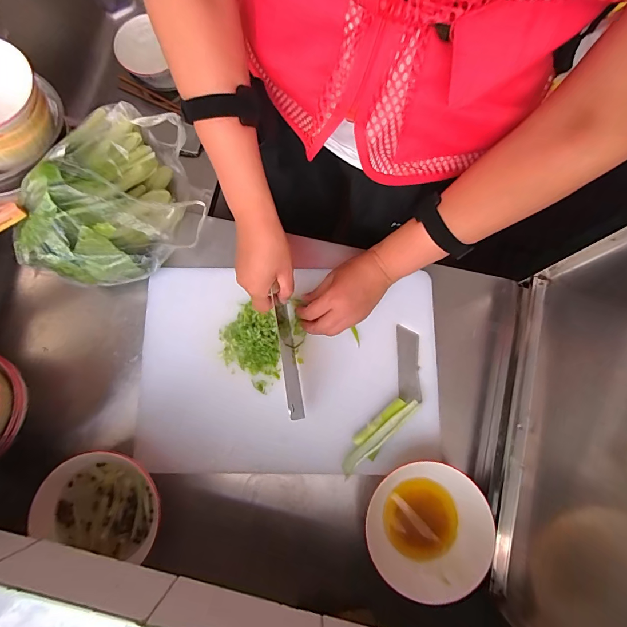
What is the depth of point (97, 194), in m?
0.425
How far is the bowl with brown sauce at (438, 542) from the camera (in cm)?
45.2
